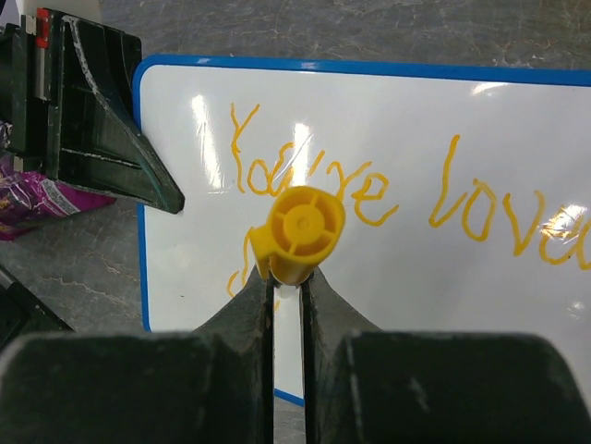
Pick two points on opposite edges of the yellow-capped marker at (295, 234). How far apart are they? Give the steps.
Actual span ≈ 1.4 cm
Opposite edges: (270, 213), (325, 258)
Span in pixels = √((325 − 270)² + (258 − 213)²) = 71 px
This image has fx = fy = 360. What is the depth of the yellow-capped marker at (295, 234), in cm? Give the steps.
Depth = focal length × actual span ÷ span in pixels = 360 × 1.4 ÷ 71 = 7.1 cm
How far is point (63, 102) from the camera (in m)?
0.21
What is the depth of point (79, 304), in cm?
34.2
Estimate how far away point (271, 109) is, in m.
0.20
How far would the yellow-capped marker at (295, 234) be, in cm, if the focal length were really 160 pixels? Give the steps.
Depth = focal length × actual span ÷ span in pixels = 160 × 1.4 ÷ 71 = 3.2 cm
